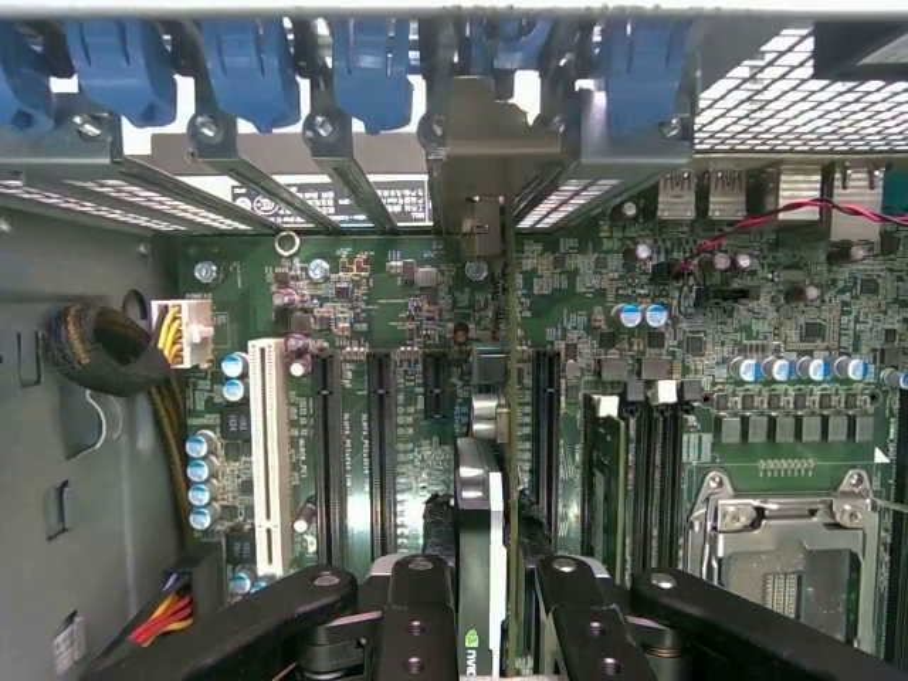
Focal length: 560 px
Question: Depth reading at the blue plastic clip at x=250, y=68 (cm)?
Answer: 8.2

